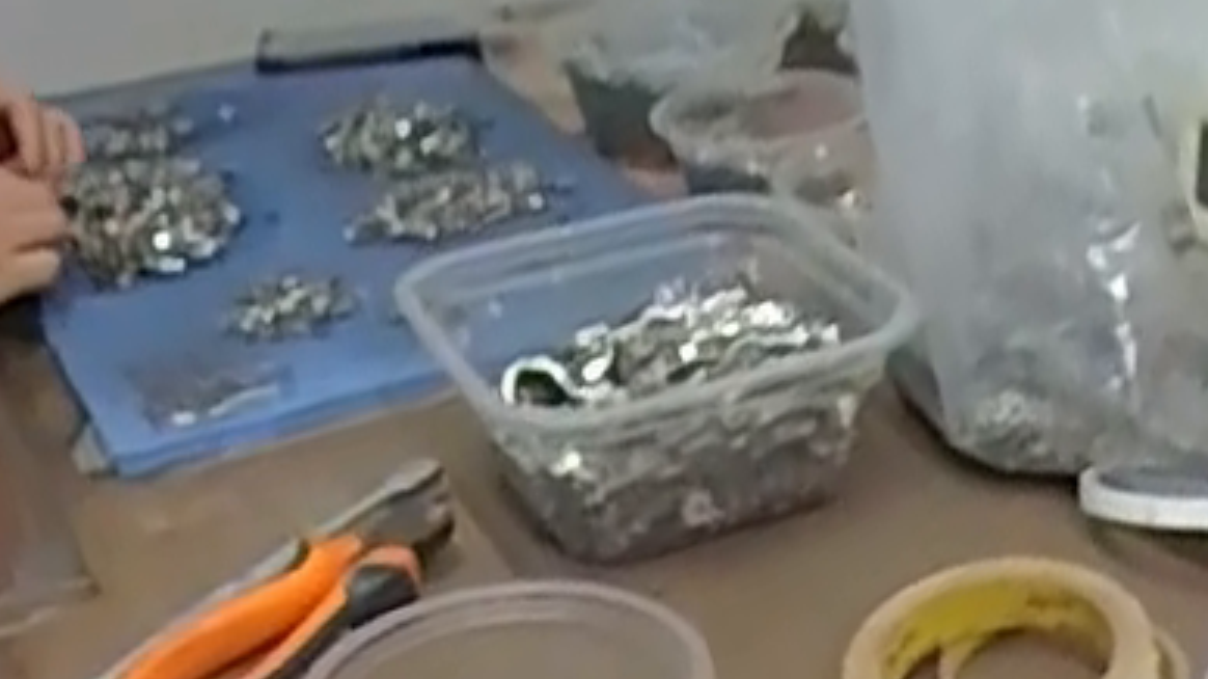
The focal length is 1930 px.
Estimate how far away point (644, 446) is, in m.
0.75
